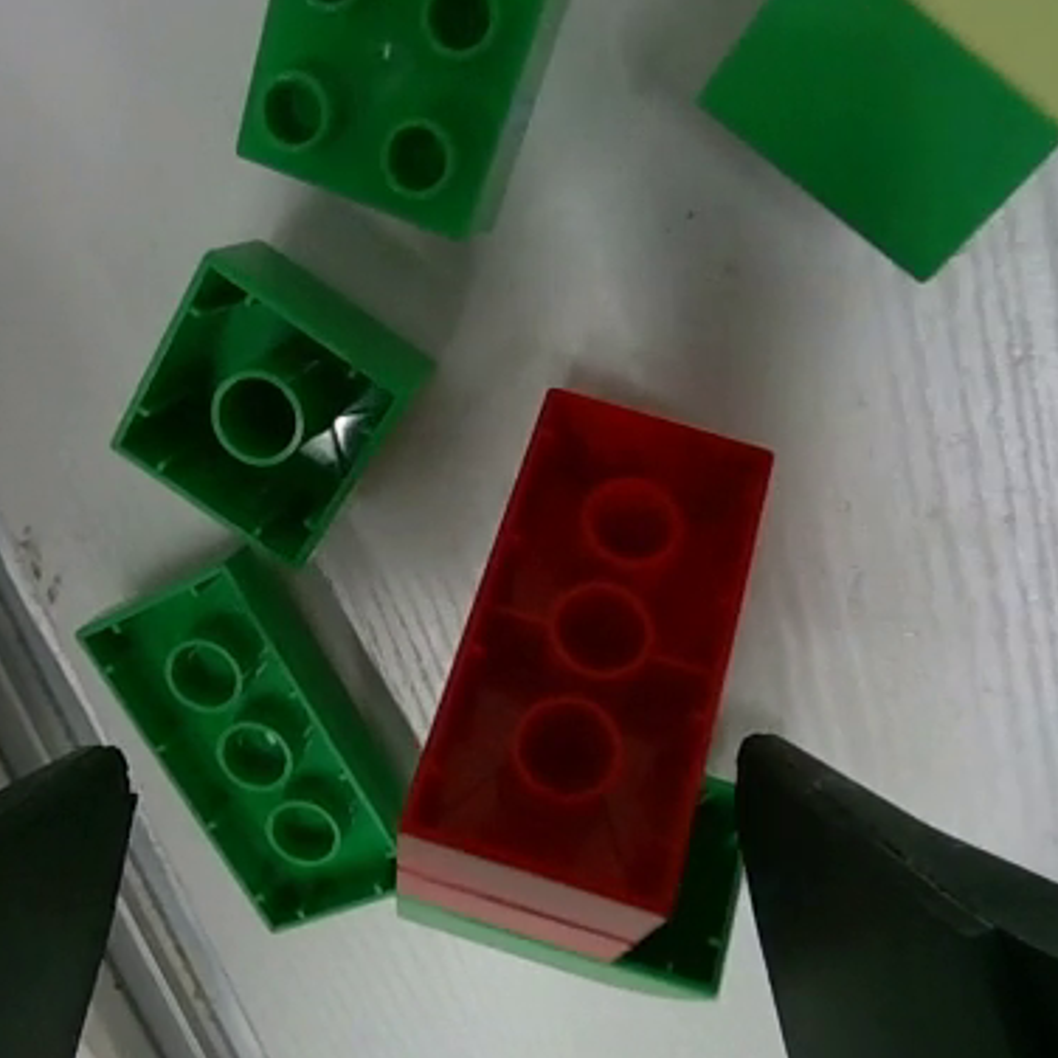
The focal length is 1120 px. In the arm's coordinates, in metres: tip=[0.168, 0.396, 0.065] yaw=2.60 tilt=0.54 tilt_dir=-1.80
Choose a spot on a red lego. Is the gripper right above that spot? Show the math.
Red lego: pixel (555, 789)
Going straight down, the gripper lands at: (431, 765)
Offset right in the picture ≈ 0.019 m
Offset up in the picture ≈ 0.008 m, after correcting for the viewing angle (in raw pixels, the point is below the landing spot)
Picture right, in the arm's axes = (cos(yaw), sin(yaw)) = (cos(2.60), sin(2.60)) = (-0.857, 0.516)
Picture up, in the arm's axes = (-sin(yaw), cos(yaw)) = (-0.516, -0.857)
Move = offset right · picture right + offset up · picture up = 0.019 · (-0.857, 0.516) + 0.008 · (-0.516, -0.857) = (-0.020, 0.003) m
New position = tip + move = (0.168, 0.396) + (-0.020, 0.003) = (0.148, 0.399) m
Length of the move = √((-0.020)² + 0.003²) = 0.02022 m
Lined up (within 0.02 m)? 0.02022 ≥ 0.02, so no
